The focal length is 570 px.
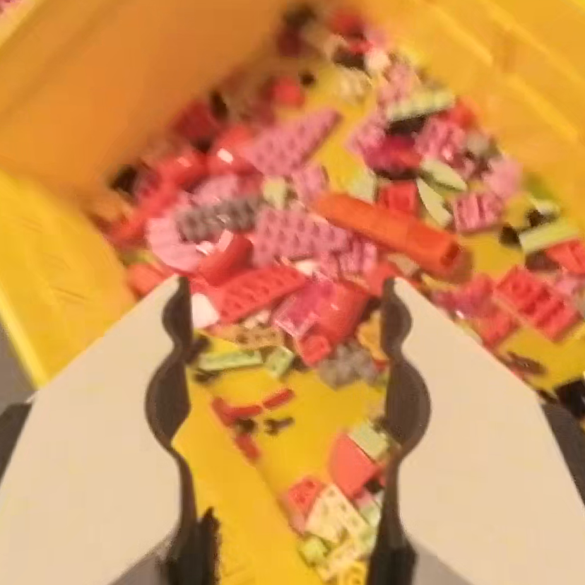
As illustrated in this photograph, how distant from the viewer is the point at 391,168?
0.271 m

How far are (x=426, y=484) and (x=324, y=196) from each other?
0.213 metres

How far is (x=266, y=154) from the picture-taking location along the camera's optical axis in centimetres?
30.0

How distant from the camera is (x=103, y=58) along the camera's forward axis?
284 millimetres

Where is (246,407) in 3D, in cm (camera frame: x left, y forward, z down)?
(2.2, 27.4, 5.7)

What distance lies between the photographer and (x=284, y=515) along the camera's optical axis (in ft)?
0.846

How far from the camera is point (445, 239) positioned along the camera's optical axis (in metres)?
0.254

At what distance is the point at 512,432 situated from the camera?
86mm

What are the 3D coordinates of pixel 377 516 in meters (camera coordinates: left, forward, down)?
(-0.038, 0.244, 0.099)

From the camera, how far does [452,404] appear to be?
9.2cm

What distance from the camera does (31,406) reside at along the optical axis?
0.305 feet

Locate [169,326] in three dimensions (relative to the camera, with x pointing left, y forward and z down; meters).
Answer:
(0.025, 0.115, 0.007)

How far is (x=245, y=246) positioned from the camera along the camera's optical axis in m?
0.287
